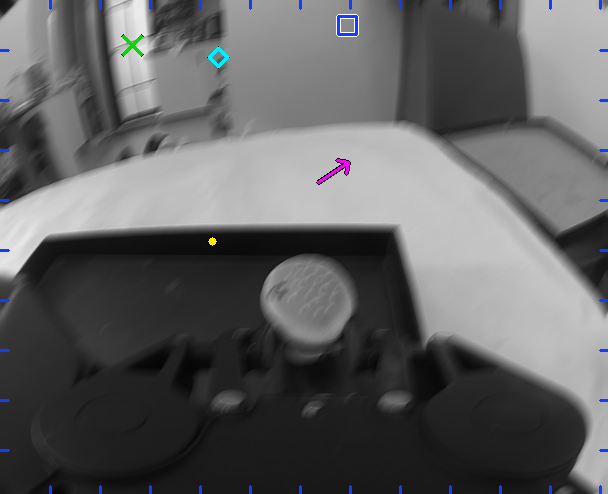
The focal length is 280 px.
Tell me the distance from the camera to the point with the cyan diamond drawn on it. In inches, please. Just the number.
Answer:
70.6
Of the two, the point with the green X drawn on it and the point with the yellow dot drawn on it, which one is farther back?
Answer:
point with the green X drawn on it
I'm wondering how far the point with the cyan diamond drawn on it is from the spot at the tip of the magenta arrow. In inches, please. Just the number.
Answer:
85.0
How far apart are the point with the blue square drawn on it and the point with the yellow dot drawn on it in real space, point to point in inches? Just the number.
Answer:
52.0
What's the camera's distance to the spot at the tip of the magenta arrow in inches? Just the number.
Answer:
15.3
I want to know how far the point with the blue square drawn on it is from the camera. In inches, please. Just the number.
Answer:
39.5
